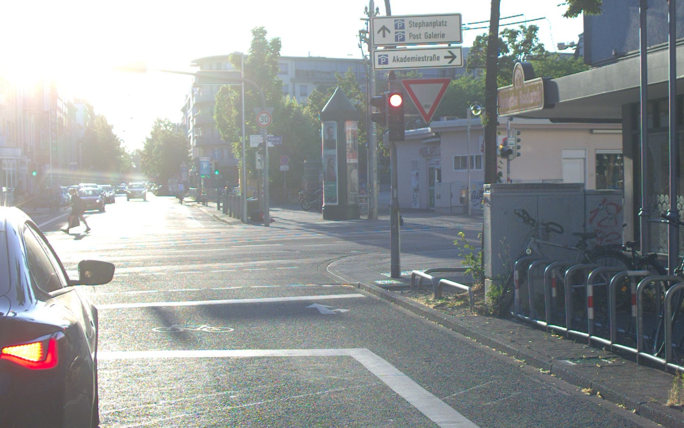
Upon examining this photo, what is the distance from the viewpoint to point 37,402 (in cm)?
475

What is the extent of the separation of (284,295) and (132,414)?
33.5 ft

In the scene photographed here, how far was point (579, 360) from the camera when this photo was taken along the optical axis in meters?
11.4

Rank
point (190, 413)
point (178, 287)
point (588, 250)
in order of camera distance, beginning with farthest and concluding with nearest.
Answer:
point (178, 287) > point (588, 250) > point (190, 413)

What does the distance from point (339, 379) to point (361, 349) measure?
80.6 inches

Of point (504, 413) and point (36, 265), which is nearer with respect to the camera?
point (36, 265)

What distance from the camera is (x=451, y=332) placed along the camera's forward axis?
14.6 m

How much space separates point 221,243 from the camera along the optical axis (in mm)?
33834

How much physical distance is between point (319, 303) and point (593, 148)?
4226 centimetres

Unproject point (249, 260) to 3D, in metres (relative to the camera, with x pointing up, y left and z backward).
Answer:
(-0.96, 1.93, -27.98)

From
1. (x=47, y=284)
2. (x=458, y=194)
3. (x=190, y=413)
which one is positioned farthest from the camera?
(x=458, y=194)

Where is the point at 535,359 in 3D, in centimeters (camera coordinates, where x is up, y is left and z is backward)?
(-129, -173, -1189)

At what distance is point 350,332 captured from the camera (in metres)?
14.4

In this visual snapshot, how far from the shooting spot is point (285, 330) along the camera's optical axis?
14.7m

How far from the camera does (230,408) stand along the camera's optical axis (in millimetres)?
9423

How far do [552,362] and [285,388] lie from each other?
250 cm

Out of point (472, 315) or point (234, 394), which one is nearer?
point (234, 394)

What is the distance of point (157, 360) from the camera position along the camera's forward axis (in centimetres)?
1203

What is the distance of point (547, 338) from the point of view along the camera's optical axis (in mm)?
13220

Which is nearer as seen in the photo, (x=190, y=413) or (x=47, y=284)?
(x=47, y=284)

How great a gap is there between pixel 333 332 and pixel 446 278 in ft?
23.2

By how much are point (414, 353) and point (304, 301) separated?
586cm

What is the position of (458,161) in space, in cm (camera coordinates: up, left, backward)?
(228, -514, -5879)
